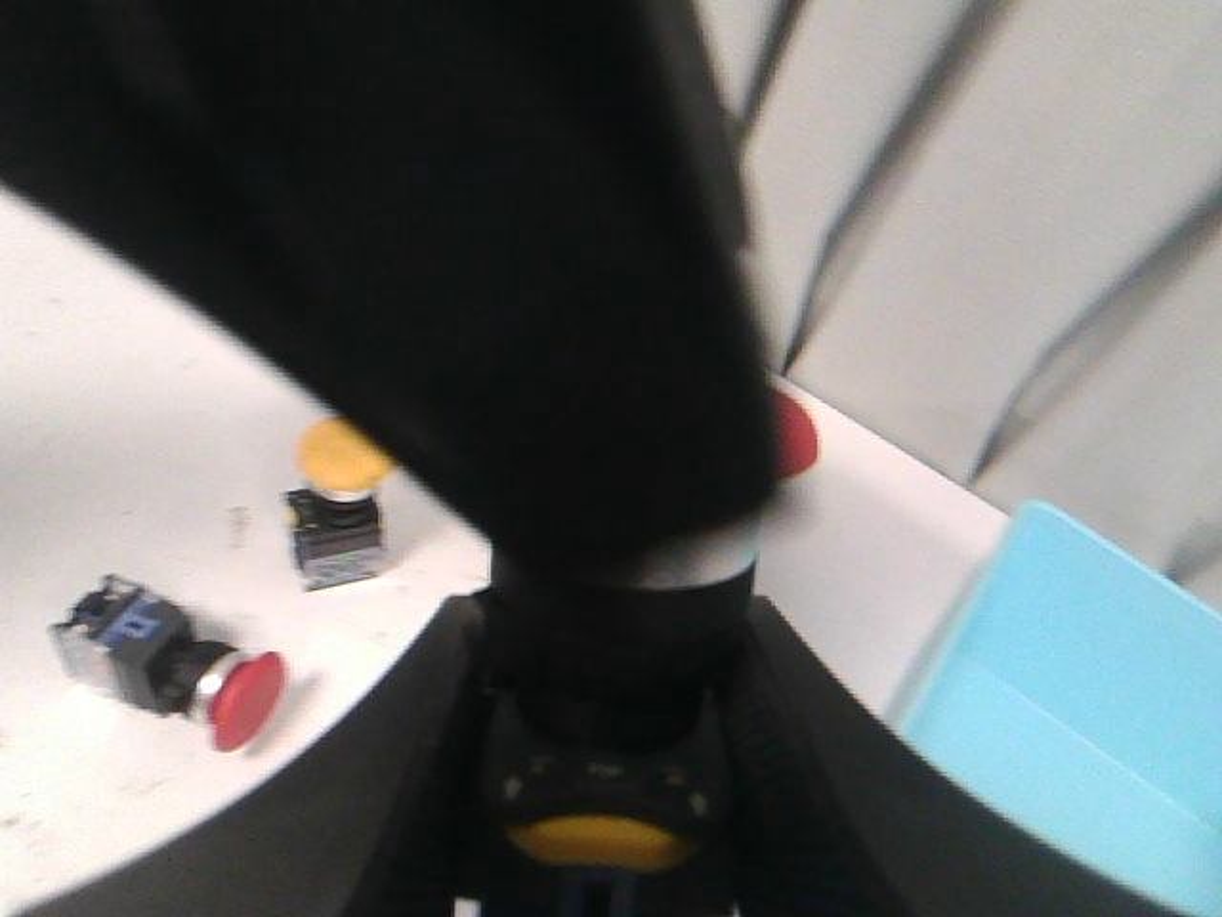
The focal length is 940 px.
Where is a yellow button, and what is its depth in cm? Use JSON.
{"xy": [337, 457], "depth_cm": 37.2}
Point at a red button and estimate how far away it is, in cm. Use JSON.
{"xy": [249, 696], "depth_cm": 34.4}
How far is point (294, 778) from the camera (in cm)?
7.6
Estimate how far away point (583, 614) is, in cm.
9.0
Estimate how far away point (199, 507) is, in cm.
43.4
